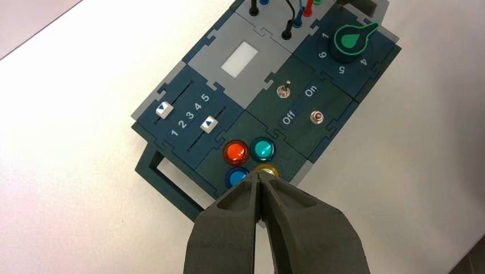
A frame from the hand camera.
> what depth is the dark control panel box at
roughly 318 millimetres
